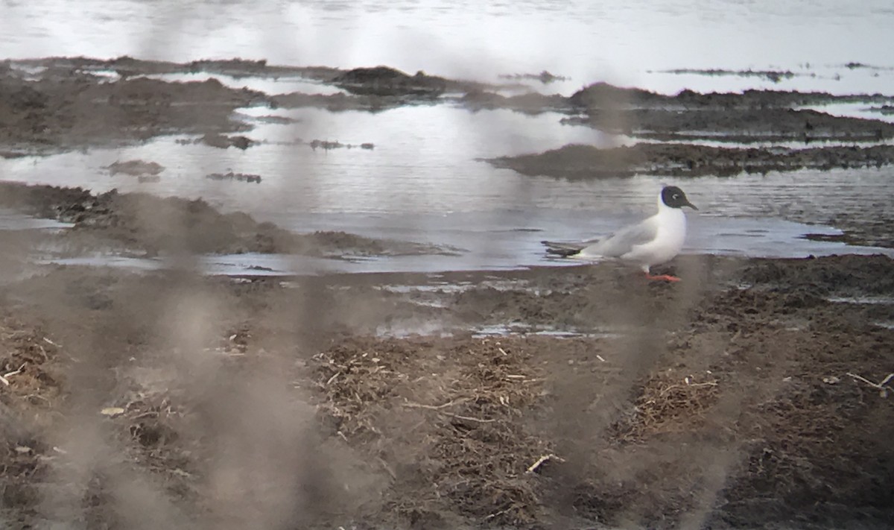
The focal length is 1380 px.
width of the bird at pixel 639,238?
Options: 0.07 meters | 0.11 meters
Answer: 0.11 meters
What's the camera's distance to the bird at pixel 639,238?
Options: 2.66 meters | 1.72 meters | 4.09 meters
Answer: 2.66 meters
how long is the bird at pixel 639,238
Options: 0.18 meters | 0.30 meters | 0.50 meters
Answer: 0.30 meters
